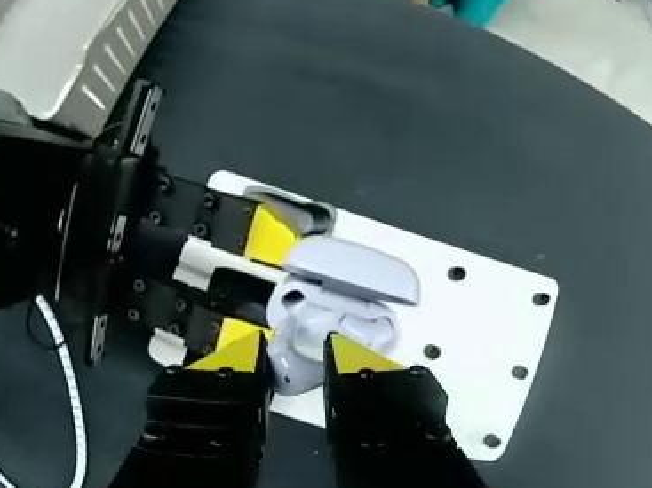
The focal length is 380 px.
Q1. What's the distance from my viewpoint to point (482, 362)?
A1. about 10.4in

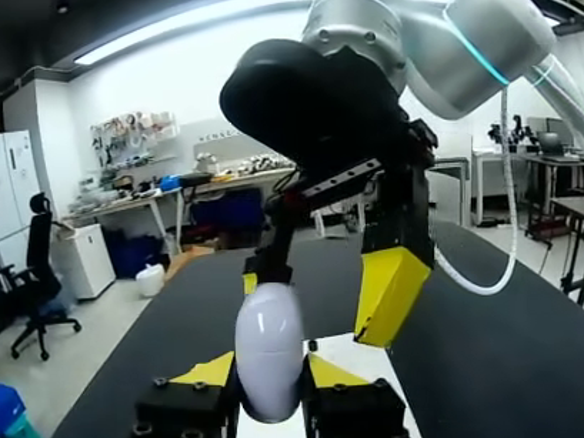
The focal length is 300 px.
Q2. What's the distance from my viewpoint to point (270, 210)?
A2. about 8.7in

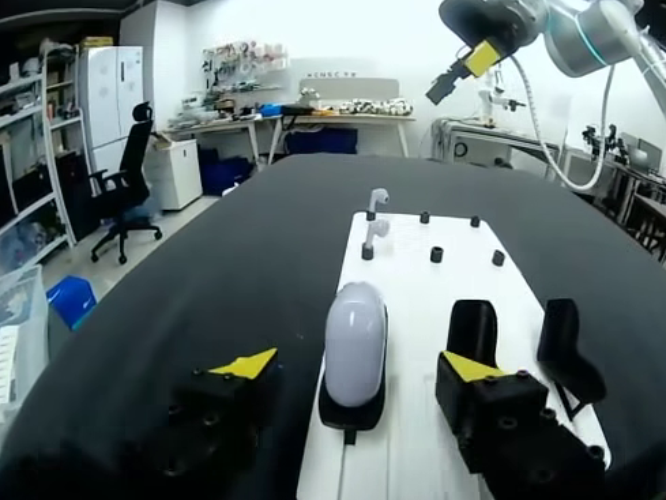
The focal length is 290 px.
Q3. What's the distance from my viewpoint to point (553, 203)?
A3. about 15.9in

